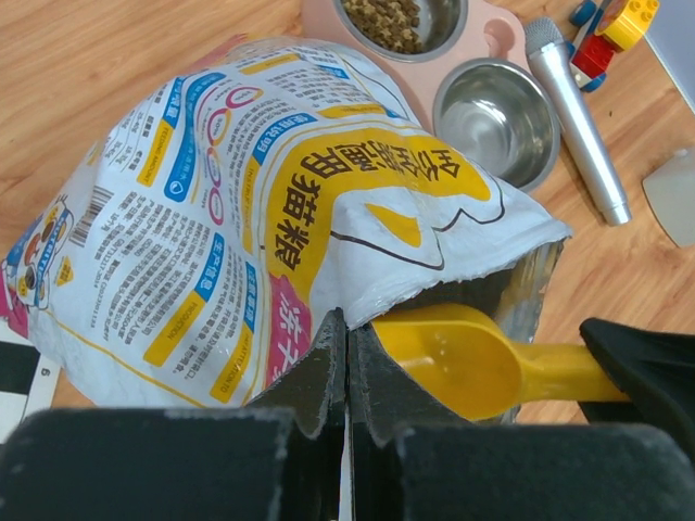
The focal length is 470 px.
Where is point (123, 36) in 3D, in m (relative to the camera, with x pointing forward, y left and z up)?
(0.407, 0.194, 0.194)

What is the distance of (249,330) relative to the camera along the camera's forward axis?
7.82 inches

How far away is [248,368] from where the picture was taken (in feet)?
0.66

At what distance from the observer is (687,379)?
0.620 feet

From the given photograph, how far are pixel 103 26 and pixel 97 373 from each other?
32.1cm

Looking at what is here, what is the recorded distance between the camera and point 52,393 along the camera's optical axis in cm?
36.2

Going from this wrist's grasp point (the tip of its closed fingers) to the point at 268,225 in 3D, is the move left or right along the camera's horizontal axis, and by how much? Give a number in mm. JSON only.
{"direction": "left", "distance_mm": 31}

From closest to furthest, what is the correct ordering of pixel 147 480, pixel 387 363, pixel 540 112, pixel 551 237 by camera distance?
pixel 147 480
pixel 387 363
pixel 551 237
pixel 540 112

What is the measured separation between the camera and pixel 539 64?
0.48 m

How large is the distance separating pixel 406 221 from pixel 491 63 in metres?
0.34

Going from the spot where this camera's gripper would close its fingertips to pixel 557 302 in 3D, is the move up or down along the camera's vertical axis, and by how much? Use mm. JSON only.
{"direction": "down", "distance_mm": 26}

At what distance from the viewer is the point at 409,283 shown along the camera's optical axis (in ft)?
0.49

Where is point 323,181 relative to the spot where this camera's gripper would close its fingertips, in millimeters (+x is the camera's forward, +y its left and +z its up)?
(20, 9, 47)

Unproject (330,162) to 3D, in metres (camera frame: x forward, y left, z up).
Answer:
(0.175, 0.006, 0.036)

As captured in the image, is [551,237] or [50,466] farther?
[551,237]

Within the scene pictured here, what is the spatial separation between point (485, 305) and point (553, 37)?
0.37 m

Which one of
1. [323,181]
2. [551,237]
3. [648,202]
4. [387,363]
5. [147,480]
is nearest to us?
[147,480]

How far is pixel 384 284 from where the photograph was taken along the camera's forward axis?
0.15 meters

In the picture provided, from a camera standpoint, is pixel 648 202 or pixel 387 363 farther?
pixel 648 202

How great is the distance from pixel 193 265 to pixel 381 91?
0.13 meters

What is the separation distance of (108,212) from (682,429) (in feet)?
0.84

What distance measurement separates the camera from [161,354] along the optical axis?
0.720 feet

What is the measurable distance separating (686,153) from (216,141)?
1.823 feet

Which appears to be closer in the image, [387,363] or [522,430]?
[522,430]

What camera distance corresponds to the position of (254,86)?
0.21 m

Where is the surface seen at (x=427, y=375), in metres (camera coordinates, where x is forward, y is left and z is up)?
(0.232, -0.040, -0.057)

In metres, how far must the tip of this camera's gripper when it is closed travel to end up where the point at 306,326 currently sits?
0.02
